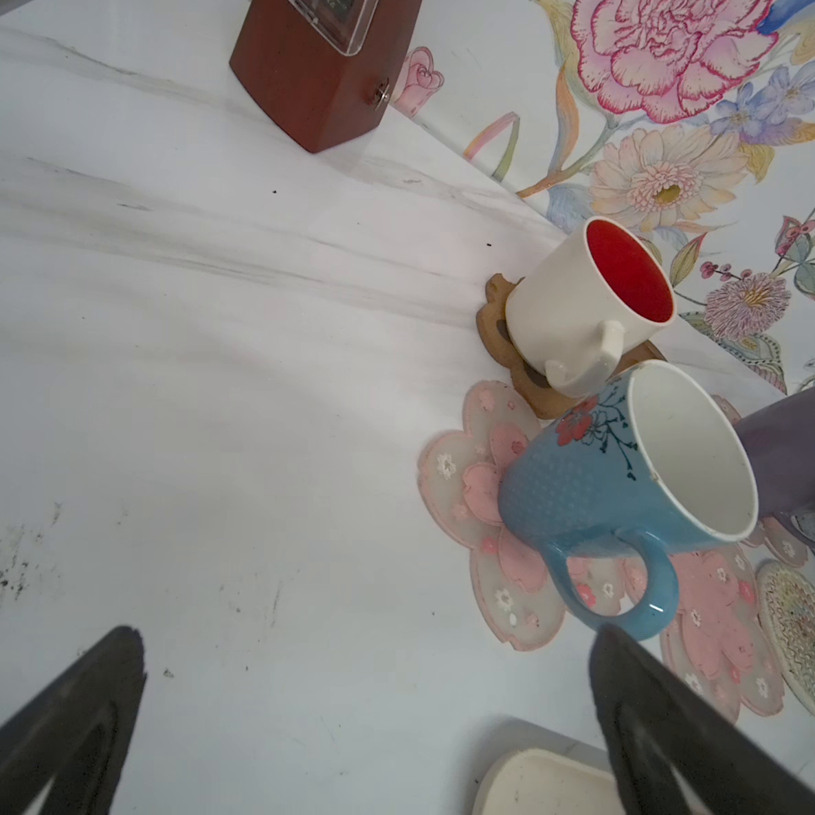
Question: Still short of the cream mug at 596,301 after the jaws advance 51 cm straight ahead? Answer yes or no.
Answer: No.

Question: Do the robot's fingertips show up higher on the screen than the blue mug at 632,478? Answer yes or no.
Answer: No.

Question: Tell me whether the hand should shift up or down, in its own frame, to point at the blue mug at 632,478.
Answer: Down.

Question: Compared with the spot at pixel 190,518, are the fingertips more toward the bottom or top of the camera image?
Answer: Bottom.

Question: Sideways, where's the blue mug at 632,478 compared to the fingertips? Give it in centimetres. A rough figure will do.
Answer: Right: 11 cm.

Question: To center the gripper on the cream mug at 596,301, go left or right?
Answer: Right.

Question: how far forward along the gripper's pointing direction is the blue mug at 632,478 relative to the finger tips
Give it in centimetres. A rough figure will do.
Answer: 10 cm.

